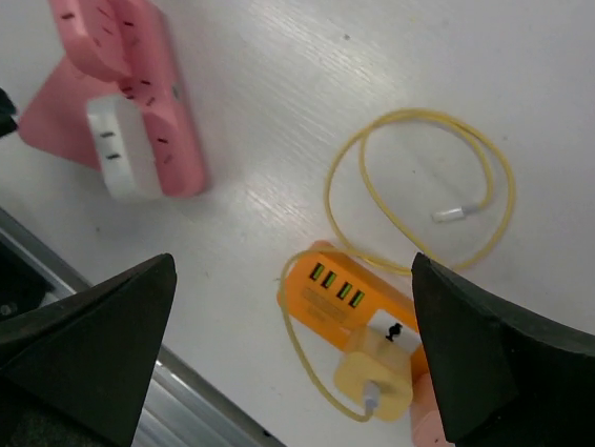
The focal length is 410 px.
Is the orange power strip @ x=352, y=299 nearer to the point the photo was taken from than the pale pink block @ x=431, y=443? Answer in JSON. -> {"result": false}
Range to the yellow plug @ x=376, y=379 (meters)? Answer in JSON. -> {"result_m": 0.232}
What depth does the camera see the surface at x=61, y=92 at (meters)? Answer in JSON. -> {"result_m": 0.293}
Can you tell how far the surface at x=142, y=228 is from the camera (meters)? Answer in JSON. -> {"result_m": 0.342}
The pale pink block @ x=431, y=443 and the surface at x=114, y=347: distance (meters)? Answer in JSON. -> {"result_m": 0.193}
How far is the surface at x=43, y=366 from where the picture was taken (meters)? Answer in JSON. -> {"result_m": 0.079}
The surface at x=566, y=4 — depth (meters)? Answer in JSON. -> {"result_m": 0.242}
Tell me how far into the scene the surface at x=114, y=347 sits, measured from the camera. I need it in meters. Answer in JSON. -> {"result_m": 0.106}
